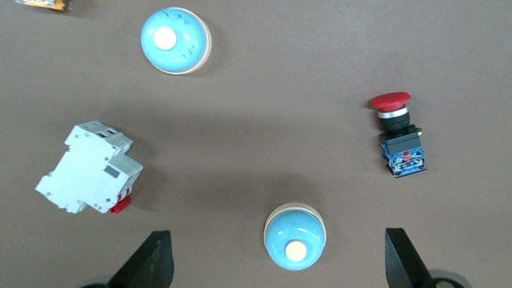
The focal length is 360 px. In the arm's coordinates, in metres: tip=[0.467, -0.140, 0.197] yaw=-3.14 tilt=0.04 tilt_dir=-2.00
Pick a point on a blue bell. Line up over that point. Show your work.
Blue bell: at (294, 235)
Where the gripper would land: (285, 146)
Offset right in the image ≈ 0.008 m
Offset up in the image ≈ -0.078 m
Image right, in the arm's axes = (cos(yaw), sin(yaw)) = (cos(-3.14), sin(-3.14)) = (-1.000, -0.002)
Image up, in the arm's axes = (-sin(yaw), cos(yaw)) = (0.002, -1.000)
Move = offset right × image right + offset up × image up = 0.008 × (-1.000, -0.002) + (-0.078) × (0.002, -1.000) = (-0.008, 0.078) m
Goal = tip + move = (0.467, -0.140) + (-0.008, 0.078) = (0.459, -0.062) m
Distance to move = √((-0.008)² + 0.078²) = 0.078 m
Lined up before the move (within 0.02 m)? 0.078 ≥ 0.02, so no
